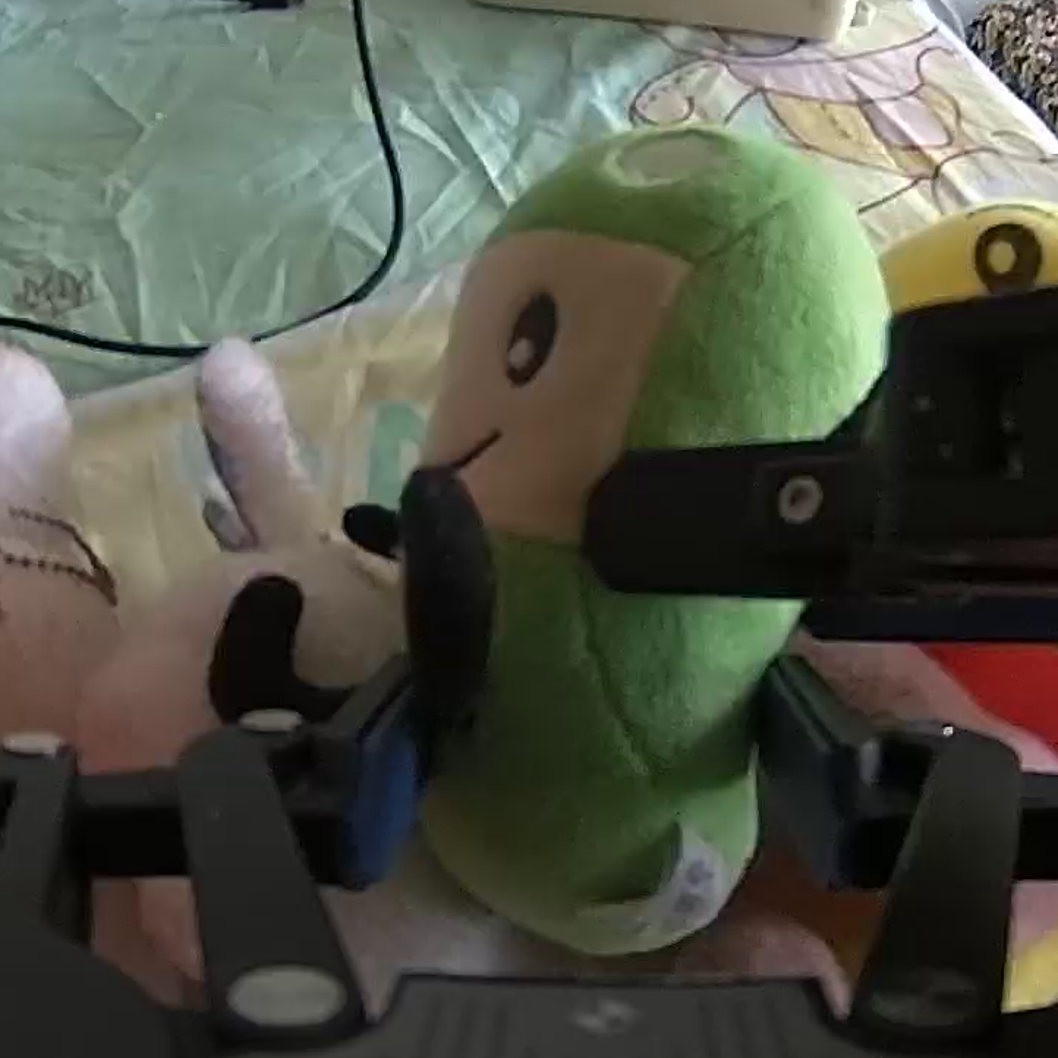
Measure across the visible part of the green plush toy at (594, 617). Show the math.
Real size ≈ 11.9 cm
Opposite edges: (514, 920), (722, 133)
Apparent size = √((722 − 514)² + (920 − 133)²) = 814 px
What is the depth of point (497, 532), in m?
0.147
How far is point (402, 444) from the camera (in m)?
0.287
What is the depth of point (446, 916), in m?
0.152
